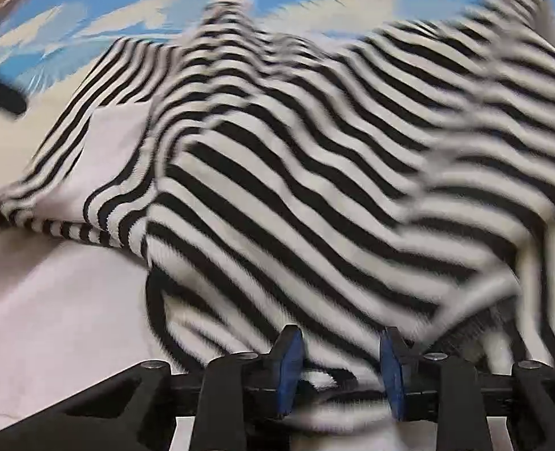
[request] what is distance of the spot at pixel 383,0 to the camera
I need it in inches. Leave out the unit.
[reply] 17.4
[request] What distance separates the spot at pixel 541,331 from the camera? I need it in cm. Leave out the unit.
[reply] 16.0
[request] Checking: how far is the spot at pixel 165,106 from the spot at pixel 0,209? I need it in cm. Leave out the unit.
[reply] 14.9
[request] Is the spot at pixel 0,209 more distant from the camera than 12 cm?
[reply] Yes
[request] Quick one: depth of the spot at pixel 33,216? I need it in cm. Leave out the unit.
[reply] 26.2
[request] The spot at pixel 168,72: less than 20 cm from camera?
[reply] No
